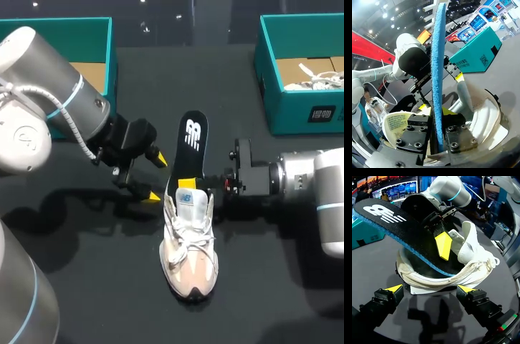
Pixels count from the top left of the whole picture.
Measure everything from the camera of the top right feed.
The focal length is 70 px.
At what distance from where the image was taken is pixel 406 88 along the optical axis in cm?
244.7

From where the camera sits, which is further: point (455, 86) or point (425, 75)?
point (455, 86)

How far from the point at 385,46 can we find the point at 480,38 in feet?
21.985

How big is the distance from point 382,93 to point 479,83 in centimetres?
334.1

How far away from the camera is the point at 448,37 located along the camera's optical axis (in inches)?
259.10

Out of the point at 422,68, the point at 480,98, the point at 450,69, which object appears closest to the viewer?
the point at 480,98

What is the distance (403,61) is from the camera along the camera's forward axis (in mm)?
144

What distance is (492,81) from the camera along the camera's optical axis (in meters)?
0.199

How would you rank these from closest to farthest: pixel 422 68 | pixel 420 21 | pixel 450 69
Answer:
pixel 450 69 → pixel 422 68 → pixel 420 21

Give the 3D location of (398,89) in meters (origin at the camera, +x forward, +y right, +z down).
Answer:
(2.419, -1.332, 0.192)

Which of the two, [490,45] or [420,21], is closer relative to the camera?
[490,45]

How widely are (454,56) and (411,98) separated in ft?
7.868

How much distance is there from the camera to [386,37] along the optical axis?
388.1cm

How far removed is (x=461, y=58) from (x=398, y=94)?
2589mm

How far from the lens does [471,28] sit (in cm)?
531.3

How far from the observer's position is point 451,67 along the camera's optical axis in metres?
0.163

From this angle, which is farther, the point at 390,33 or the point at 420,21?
the point at 420,21

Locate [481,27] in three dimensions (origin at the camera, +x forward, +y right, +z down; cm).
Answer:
(425.1, 404.0, -493.9)

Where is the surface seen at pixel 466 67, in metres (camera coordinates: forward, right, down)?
(0.400, 0.181, -0.094)

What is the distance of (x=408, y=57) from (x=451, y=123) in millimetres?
144

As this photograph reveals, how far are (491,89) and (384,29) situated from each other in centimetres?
626.9

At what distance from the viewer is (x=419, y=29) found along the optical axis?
5557 millimetres

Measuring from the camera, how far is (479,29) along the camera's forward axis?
4.604m
